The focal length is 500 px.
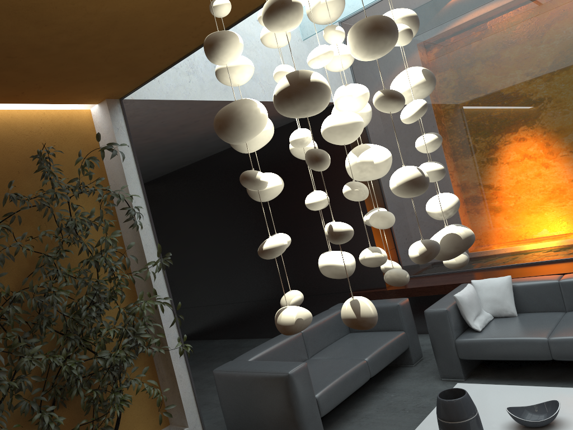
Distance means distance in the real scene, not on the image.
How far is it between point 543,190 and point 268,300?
410 cm

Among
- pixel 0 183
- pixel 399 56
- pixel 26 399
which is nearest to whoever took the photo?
pixel 26 399

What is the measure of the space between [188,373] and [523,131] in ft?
13.8

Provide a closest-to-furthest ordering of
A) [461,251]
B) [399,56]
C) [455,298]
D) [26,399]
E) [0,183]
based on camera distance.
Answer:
[461,251] < [26,399] < [0,183] < [455,298] < [399,56]

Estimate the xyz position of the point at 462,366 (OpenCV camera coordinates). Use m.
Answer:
(1.55, 1.33, 4.37)

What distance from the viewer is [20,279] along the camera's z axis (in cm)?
336

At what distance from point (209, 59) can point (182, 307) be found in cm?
811

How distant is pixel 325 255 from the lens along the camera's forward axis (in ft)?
4.94

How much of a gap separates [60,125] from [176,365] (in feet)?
6.66

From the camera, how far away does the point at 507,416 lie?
3.29 metres

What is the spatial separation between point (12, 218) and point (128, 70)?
124 centimetres

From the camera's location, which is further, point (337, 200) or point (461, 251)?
point (337, 200)

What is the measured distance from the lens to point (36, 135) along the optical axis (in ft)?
11.8

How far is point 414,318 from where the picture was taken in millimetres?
6019

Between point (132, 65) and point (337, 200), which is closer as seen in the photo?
point (132, 65)

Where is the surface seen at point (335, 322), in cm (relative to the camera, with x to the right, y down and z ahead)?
(52, 114, 526)

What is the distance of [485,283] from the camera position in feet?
15.4

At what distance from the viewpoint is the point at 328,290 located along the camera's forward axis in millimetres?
6797

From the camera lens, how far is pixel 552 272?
4.92 metres

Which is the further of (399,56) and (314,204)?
(399,56)

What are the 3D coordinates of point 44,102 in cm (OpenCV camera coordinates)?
(-173, -80, 355)

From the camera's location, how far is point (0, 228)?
3.17 metres

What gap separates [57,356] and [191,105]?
2.47 m
